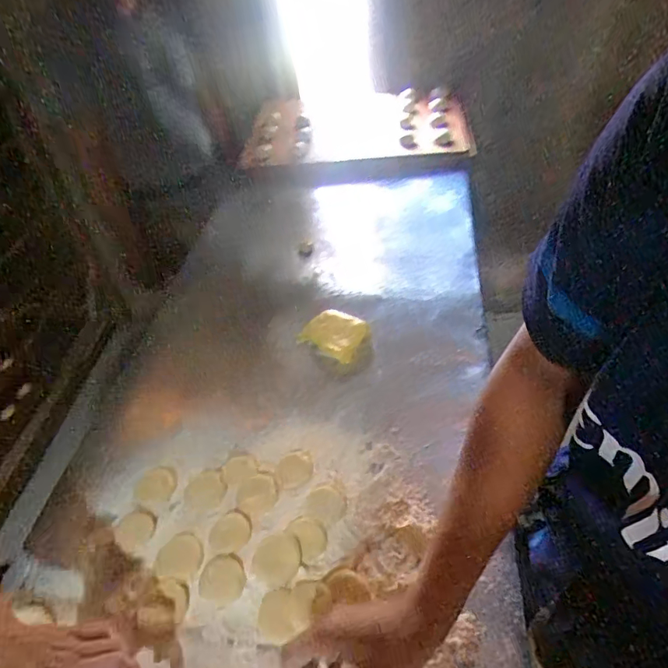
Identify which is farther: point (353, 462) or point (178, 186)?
point (178, 186)

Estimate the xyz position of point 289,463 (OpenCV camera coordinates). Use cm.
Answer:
(-6.4, 18.5, 69.1)

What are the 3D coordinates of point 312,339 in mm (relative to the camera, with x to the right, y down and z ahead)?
(-38, 9, 854)

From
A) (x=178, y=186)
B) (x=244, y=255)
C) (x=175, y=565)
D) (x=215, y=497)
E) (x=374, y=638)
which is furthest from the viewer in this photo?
(x=244, y=255)

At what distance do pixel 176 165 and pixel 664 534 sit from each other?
0.830m

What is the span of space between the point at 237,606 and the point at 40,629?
0.196m

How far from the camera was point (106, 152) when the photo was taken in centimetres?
61.5

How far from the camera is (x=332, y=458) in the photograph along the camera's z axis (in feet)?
2.264

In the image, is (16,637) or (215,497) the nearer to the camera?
(16,637)

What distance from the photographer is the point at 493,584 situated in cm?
55.4

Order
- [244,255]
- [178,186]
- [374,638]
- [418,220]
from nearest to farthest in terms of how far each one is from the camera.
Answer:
1. [374,638]
2. [178,186]
3. [244,255]
4. [418,220]

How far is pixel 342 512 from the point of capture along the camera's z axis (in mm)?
631

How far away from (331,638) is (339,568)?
0.155 metres

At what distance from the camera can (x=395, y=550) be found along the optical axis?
0.601 meters

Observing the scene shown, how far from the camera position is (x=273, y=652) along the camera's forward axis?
52.4 cm

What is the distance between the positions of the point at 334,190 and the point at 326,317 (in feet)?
1.930

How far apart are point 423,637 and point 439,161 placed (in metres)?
1.285

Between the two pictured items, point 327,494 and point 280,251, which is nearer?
point 327,494

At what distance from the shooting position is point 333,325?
0.869m

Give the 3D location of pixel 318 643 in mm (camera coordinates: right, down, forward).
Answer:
(-14, 275, 431)

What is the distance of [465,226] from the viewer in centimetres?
116.5

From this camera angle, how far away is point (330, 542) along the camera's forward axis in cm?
60.4

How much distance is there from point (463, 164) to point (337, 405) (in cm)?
89.9
